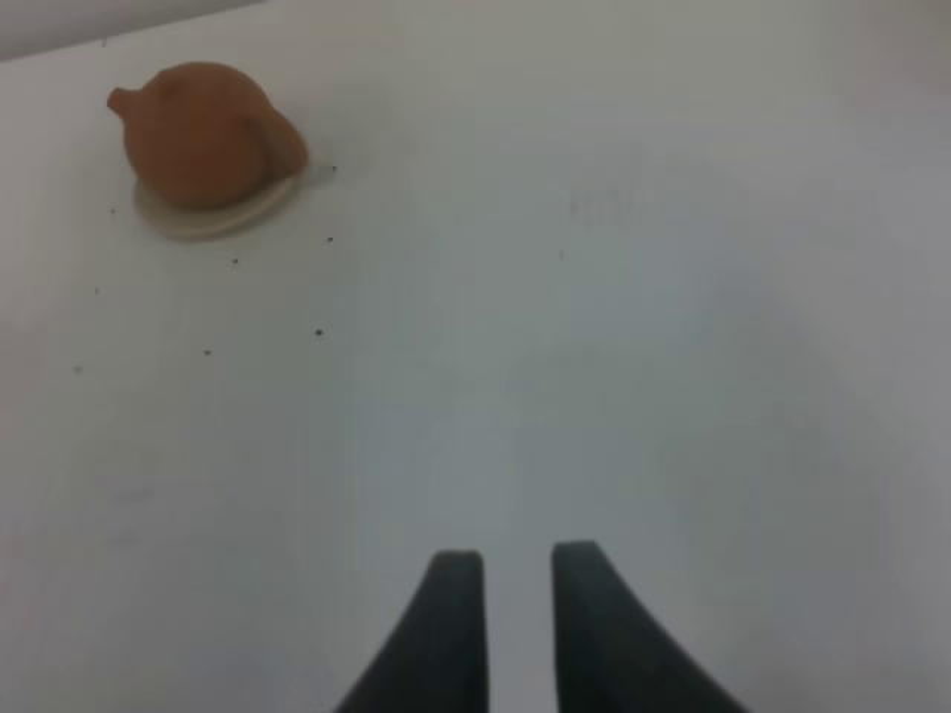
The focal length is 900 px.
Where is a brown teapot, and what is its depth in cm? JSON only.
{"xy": [201, 134], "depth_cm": 50.4}
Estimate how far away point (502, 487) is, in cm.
40.0
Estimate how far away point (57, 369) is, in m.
0.502
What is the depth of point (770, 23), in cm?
56.5
